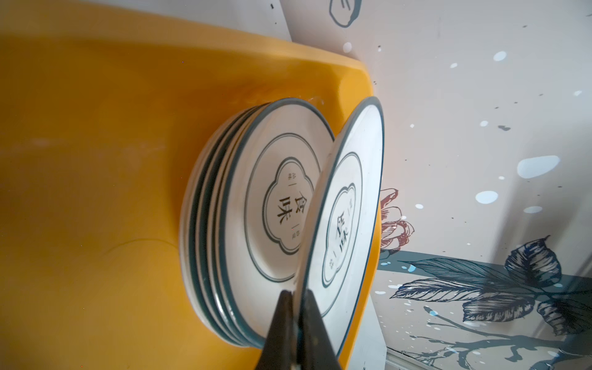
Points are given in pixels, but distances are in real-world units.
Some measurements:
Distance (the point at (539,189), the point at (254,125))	34.7 cm.
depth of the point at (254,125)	12.3 cm.
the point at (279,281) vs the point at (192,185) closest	The point at (192,185).
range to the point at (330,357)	6.0 cm.
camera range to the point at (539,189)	25.2 cm.
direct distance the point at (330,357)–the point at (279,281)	9.8 cm.
